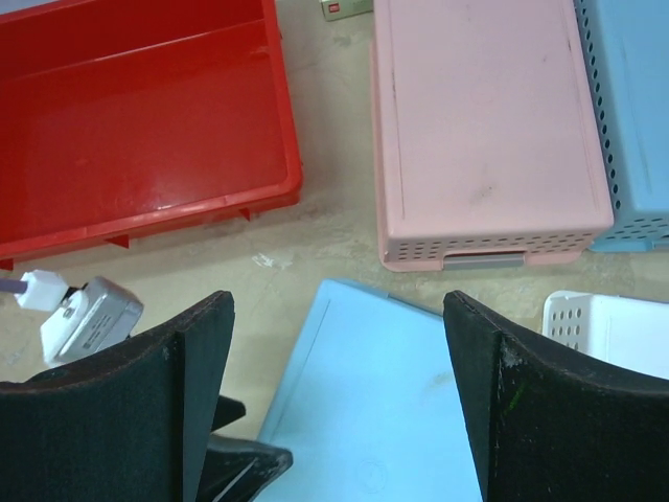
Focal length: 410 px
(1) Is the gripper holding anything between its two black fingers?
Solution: No, nothing is held.
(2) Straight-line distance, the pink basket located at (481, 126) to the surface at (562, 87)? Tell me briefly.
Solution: 8.3 centimetres
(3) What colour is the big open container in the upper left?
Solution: It is red.
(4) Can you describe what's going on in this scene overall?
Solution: Several plastic containers in different colours are spread over a pale, worn-looking surface, seen from above. Two dark gripper fingers reach in from the bottom of the view. On the left there is also a small white and grey device with a cable attached.
